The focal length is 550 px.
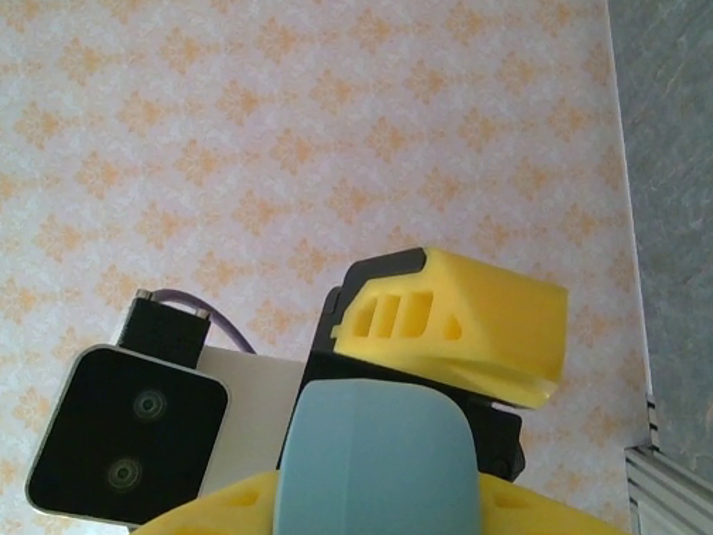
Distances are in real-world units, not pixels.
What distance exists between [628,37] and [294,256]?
478 millimetres

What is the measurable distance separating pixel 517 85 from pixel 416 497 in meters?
0.755

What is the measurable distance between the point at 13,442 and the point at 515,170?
0.745m

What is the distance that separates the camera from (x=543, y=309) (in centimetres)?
10.7

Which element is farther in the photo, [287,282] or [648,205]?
[287,282]

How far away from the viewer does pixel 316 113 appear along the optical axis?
72.8 cm

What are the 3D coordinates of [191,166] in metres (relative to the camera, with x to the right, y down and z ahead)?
(-0.210, -0.129, 0.721)

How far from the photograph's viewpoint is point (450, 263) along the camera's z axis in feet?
0.373

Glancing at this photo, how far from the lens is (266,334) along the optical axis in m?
0.730

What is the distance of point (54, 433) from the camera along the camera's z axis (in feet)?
0.445

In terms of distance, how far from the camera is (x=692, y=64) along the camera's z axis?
0.523 meters

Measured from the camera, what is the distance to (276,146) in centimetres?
72.6

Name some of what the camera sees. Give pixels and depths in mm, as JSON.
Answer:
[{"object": "case", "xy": [375, 501], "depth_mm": 67}]

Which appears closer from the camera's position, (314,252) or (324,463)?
(324,463)

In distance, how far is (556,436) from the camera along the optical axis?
75.4 cm

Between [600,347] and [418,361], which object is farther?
[600,347]

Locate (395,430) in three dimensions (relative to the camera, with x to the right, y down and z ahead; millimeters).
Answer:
(5, 22, 74)

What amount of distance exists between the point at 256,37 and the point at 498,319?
2.319 ft
